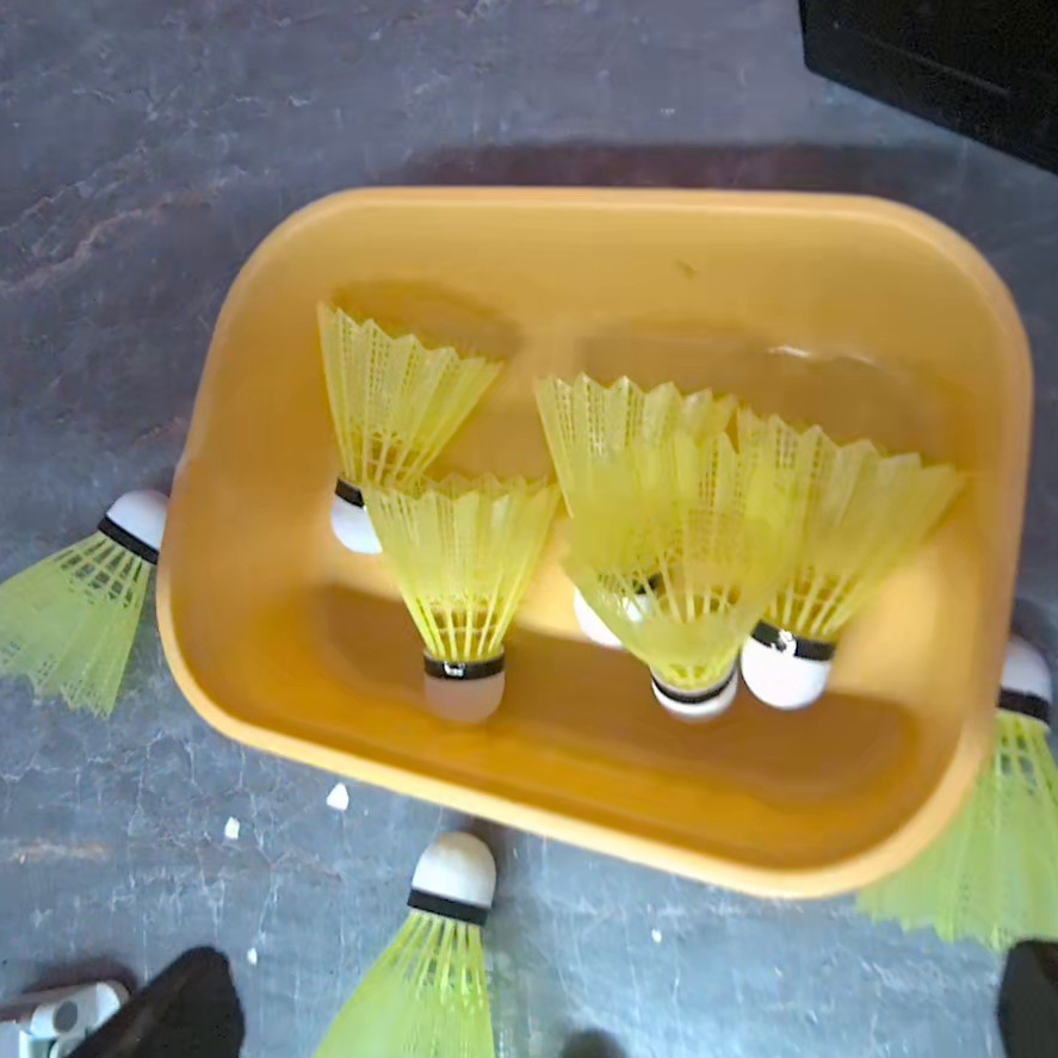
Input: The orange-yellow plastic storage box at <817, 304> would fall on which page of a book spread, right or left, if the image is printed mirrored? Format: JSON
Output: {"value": "left"}
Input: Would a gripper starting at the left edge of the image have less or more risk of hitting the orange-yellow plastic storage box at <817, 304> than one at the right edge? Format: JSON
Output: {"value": "less"}
